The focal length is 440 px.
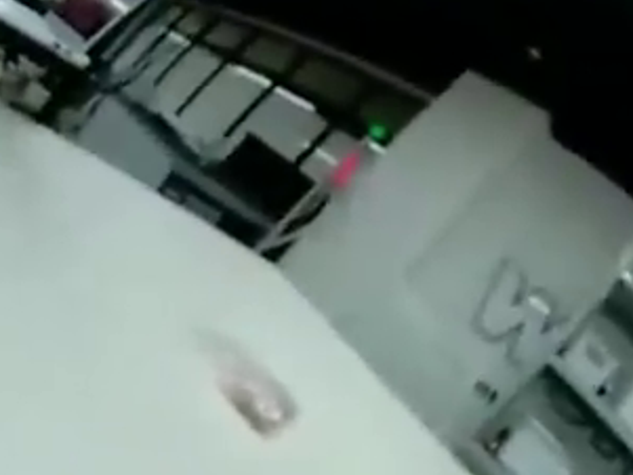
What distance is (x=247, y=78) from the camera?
4932 millimetres

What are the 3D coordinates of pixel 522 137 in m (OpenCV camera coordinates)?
(1.410, -0.759, 2.837)

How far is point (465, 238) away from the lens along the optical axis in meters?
2.848

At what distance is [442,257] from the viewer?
285.6 centimetres

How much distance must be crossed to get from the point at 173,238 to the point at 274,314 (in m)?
0.228

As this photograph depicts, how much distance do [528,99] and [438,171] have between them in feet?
3.032

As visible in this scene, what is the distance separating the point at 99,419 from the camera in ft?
0.724

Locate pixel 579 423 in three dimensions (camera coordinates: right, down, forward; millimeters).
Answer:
(1585, 1025, 2146)

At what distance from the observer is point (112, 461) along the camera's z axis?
0.199m

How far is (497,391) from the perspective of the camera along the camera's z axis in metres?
2.406

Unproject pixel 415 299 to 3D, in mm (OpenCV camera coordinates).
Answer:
(640, 391, 2815)

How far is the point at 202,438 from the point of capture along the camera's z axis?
28.6 centimetres

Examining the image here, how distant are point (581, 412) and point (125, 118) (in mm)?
3255

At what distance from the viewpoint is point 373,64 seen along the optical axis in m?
4.038

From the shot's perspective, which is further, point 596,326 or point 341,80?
point 341,80

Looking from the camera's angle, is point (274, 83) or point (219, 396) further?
point (274, 83)

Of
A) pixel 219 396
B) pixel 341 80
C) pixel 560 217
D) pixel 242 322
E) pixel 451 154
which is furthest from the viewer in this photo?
pixel 341 80

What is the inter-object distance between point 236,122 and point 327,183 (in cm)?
216.6

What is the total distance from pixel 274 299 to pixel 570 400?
222.7 centimetres

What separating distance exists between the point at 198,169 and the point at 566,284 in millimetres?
2320

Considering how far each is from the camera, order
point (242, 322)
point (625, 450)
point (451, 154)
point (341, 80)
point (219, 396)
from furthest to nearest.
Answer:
point (341, 80), point (451, 154), point (625, 450), point (242, 322), point (219, 396)

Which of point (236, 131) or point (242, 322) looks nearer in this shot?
point (242, 322)

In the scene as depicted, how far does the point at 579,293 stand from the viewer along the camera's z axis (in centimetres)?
244.8
